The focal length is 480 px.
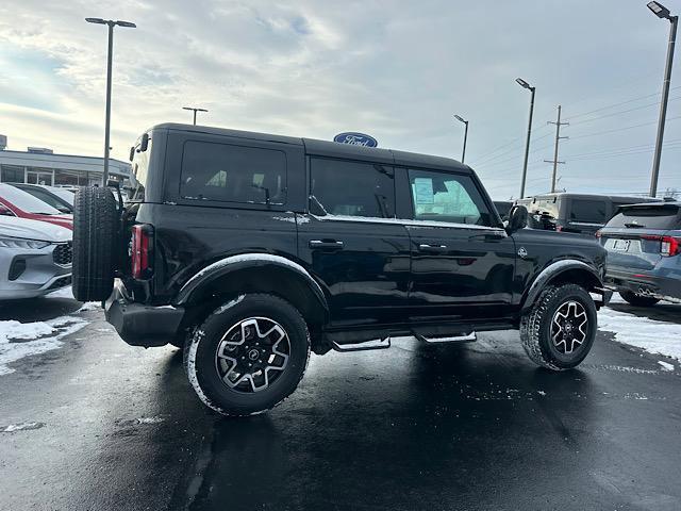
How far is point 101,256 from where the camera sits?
3.45 metres

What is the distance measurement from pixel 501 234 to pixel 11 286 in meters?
5.58

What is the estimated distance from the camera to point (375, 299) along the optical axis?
12.6 ft

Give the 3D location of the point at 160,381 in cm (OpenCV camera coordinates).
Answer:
(-151, 105, 404)

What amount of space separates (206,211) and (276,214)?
499mm

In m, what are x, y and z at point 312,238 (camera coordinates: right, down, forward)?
(-0.21, -0.12, 3.57)

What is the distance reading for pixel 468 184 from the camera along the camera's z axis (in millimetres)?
4484

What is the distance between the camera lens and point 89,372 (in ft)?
13.7

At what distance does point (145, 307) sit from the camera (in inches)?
127

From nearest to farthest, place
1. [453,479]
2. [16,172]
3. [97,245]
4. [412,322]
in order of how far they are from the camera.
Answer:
[453,479]
[97,245]
[412,322]
[16,172]

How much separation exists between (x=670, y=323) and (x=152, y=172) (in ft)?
24.0

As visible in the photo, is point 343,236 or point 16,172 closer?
point 343,236

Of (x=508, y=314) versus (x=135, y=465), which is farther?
(x=508, y=314)

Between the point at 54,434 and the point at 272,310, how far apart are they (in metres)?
1.56

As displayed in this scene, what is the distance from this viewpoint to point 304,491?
256 centimetres

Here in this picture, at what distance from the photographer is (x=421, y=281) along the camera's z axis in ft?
13.1

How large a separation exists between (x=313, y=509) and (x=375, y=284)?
180cm

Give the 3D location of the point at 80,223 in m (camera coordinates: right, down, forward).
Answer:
(-1.84, -0.23, 3.42)

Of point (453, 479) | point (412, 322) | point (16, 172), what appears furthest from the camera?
point (16, 172)

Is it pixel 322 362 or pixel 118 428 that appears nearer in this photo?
pixel 118 428

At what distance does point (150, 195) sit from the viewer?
3.24 metres

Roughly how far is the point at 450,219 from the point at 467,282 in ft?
1.88

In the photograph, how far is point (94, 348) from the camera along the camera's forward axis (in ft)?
15.9
